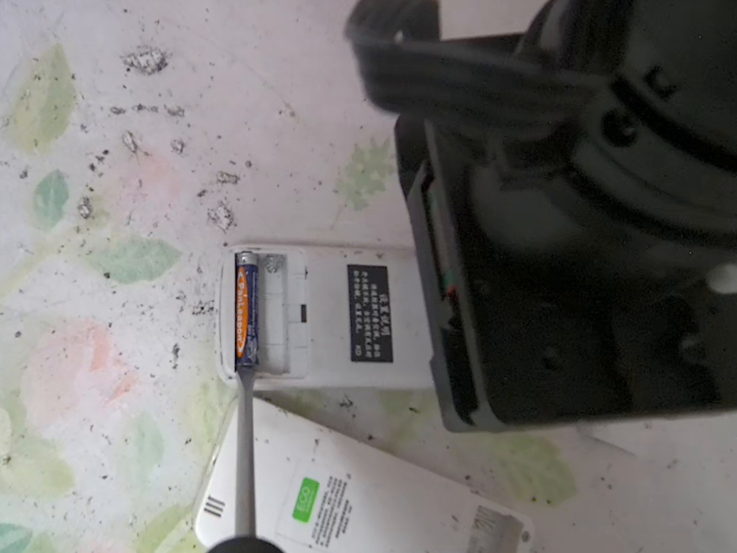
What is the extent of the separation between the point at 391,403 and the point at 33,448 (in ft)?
0.49

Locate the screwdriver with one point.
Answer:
(243, 456)

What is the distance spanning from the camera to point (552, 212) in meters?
0.11

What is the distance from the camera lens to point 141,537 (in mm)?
190

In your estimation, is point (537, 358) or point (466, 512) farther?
point (466, 512)

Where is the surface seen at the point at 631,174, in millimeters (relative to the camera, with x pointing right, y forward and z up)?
(38, 95, 14)

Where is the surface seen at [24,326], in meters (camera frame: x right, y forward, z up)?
(-0.134, 0.183, -0.018)

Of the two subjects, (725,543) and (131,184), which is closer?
(131,184)

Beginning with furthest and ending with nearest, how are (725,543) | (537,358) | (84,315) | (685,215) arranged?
(725,543) → (84,315) → (537,358) → (685,215)

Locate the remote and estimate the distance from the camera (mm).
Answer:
(329, 316), 216 mm

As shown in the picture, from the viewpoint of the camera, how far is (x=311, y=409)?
0.733 feet

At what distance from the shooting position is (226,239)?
8.61 inches

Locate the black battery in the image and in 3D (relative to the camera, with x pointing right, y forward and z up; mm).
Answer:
(246,313), at (-49, 202, -14)

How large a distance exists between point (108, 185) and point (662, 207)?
0.609 ft

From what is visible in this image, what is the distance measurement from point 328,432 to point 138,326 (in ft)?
0.28

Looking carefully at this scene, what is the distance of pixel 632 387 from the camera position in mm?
138

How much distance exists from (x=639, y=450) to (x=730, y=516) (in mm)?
57

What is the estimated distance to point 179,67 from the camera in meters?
0.22

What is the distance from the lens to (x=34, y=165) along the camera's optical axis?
0.19 m

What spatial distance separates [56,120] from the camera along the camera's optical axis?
0.20 meters
